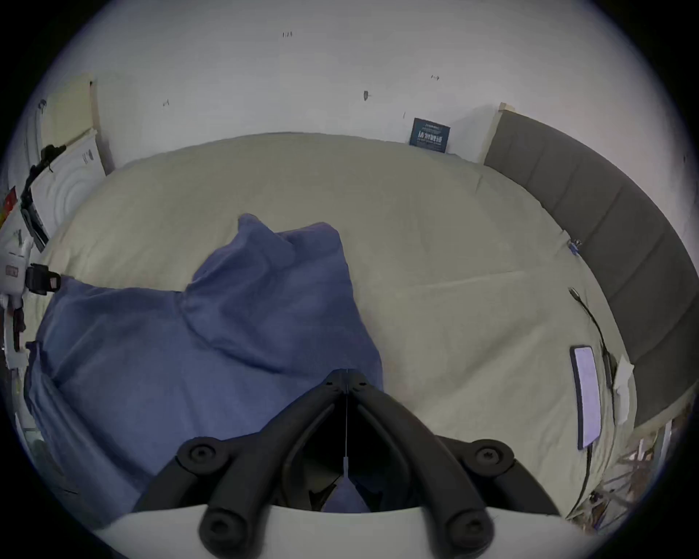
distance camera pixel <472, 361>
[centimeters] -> I'd estimate 16.8 centimeters.
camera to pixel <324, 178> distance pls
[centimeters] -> Somewhere near 36.3 centimeters.
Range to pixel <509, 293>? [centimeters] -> Around 22.4 centimeters.
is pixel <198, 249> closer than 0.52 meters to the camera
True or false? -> true
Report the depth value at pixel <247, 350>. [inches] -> 5.7 inches, roughly.
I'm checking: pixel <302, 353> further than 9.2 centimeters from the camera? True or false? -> true
